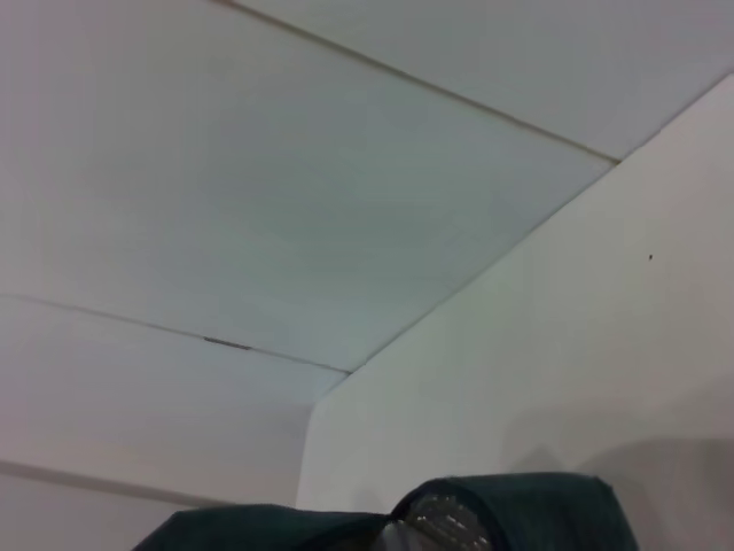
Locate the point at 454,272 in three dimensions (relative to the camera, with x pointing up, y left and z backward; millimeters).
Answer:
(4, -59, -508)

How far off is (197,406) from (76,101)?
474mm

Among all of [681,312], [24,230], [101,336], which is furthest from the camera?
[101,336]

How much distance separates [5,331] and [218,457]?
0.41 m

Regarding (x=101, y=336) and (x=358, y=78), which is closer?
(x=358, y=78)

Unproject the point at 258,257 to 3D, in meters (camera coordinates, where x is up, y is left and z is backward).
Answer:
(0.015, 0.085, -0.507)

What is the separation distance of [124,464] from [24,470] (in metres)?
0.29

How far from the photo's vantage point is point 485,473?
417 millimetres

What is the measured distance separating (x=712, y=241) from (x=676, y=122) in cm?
8.1

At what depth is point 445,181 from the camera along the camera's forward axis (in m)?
0.42

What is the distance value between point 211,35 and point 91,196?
0.17m

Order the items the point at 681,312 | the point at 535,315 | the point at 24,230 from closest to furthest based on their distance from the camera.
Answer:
the point at 681,312, the point at 535,315, the point at 24,230

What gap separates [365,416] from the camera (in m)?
0.62

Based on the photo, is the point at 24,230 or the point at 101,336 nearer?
the point at 24,230

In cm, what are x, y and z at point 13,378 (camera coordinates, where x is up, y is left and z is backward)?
(-10.5, 38.0, -73.7)

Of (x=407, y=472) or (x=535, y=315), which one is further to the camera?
(x=407, y=472)

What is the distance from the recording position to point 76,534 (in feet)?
4.07

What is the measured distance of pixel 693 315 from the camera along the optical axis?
0.31 metres

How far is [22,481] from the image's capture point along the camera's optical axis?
48.38 inches

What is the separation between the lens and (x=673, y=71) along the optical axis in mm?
337

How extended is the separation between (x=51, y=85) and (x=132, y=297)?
9.03 inches

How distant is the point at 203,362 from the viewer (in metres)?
0.68

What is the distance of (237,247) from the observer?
19.53 inches
